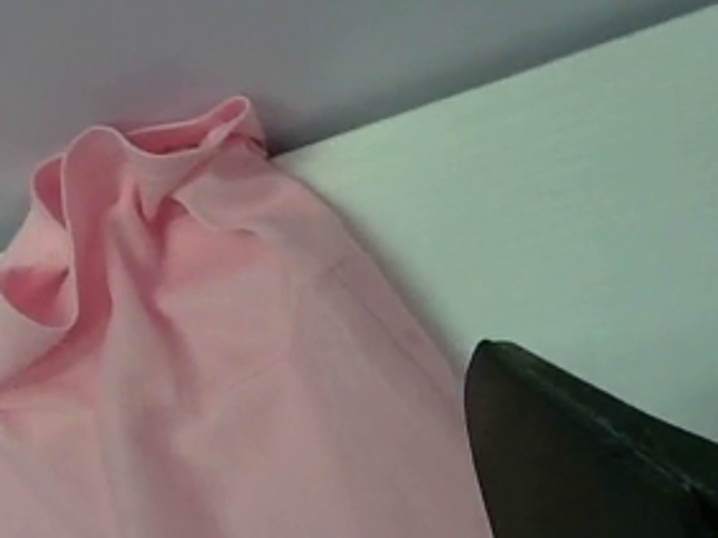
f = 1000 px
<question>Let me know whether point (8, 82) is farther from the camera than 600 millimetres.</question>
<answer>No</answer>
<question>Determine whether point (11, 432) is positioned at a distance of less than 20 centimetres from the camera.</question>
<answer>No</answer>
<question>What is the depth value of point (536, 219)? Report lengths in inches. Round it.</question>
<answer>11 inches</answer>
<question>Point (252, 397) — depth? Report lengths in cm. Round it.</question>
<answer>29 centimetres</answer>
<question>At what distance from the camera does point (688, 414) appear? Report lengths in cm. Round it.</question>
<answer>24 centimetres</answer>
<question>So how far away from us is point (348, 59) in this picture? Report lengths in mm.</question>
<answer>277 millimetres</answer>
